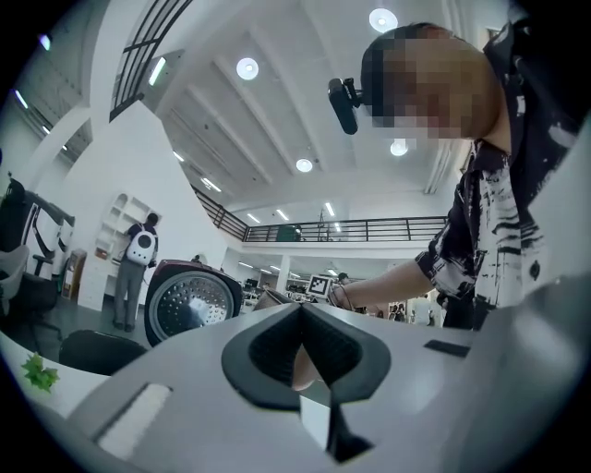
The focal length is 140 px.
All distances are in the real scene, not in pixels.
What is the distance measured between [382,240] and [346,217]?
3556 millimetres

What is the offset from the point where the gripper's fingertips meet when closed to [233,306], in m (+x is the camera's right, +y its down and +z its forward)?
(-0.204, 0.167, 0.271)

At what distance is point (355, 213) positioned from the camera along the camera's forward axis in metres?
4.70

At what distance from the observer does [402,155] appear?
4.00 meters

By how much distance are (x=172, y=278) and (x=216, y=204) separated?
225.75 inches

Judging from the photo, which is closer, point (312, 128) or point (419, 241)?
point (419, 241)

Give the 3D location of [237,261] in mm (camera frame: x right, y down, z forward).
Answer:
(-3209, 1463, 7178)

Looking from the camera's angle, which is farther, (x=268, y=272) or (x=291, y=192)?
(x=268, y=272)

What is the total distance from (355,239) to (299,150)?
13.773 ft

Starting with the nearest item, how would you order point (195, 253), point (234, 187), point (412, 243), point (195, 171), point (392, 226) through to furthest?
point (195, 253)
point (412, 243)
point (392, 226)
point (195, 171)
point (234, 187)

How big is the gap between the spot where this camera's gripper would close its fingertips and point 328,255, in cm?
431.1

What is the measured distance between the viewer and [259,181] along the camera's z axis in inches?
280.37

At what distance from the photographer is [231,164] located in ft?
20.21

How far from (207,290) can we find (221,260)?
3752 millimetres

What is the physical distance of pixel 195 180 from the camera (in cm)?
659.8

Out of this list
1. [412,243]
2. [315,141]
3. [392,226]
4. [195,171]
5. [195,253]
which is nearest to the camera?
[195,253]

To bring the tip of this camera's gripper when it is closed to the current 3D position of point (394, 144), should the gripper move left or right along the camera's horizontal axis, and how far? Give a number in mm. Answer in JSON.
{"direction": "right", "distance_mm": 2613}

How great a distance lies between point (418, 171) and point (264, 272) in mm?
9447

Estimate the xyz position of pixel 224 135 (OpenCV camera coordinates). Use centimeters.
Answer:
(-299.7, -416.4, 470.5)

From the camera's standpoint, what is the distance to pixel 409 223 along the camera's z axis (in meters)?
3.68

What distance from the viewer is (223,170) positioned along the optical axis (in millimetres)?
6495

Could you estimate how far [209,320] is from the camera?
324 mm

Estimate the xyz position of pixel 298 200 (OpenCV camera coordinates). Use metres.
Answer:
(0.084, -1.510, 6.048)

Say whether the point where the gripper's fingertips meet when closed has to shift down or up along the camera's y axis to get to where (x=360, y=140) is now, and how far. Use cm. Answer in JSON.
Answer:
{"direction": "up", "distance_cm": 335.8}

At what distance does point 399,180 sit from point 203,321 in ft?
20.20

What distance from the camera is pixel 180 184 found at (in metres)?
2.48
